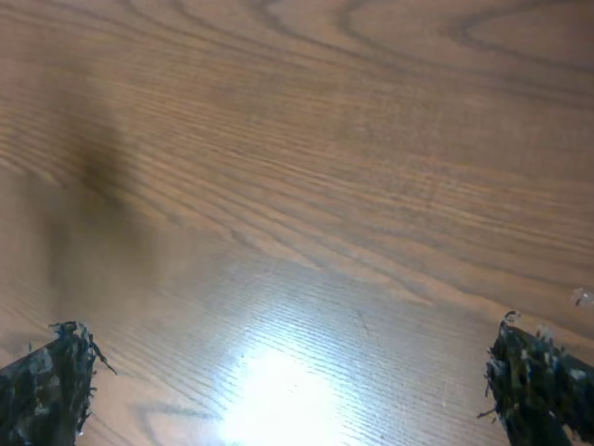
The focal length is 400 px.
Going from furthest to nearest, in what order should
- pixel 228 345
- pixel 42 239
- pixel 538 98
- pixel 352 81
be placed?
pixel 42 239, pixel 228 345, pixel 352 81, pixel 538 98

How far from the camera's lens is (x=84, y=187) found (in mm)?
477

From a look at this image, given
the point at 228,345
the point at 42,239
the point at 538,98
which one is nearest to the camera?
the point at 538,98

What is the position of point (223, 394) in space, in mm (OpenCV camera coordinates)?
(-78, 180, 419)

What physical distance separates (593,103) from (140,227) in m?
0.45

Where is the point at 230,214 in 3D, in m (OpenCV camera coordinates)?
(-0.070, -0.009, 0.422)

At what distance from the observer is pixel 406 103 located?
376mm

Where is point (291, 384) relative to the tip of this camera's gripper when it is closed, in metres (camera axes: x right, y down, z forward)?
(-0.002, 0.126, 0.304)

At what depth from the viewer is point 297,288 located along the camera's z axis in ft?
1.31

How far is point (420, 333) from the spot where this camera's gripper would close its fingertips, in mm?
302

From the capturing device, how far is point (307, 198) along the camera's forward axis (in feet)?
1.31

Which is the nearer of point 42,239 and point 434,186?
point 434,186

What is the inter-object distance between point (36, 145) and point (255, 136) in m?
0.30

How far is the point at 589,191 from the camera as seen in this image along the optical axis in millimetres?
334

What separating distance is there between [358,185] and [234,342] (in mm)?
205

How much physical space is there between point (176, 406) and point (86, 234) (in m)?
0.23

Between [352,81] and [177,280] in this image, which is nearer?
[352,81]

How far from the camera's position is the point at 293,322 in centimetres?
39.9

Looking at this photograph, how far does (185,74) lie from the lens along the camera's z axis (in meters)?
0.44

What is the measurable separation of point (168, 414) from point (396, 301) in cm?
27.8

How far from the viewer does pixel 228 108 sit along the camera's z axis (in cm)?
42.6

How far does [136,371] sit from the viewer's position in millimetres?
449

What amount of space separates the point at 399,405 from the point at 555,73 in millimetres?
319

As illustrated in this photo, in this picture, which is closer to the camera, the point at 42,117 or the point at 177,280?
the point at 177,280

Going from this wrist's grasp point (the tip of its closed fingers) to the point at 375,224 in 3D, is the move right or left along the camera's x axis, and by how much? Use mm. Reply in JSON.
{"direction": "right", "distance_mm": 77}

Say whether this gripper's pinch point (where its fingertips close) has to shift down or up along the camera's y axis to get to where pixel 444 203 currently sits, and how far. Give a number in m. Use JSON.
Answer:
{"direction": "up", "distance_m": 0.052}

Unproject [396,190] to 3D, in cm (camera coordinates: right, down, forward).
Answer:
(9.2, -3.0, 37.6)
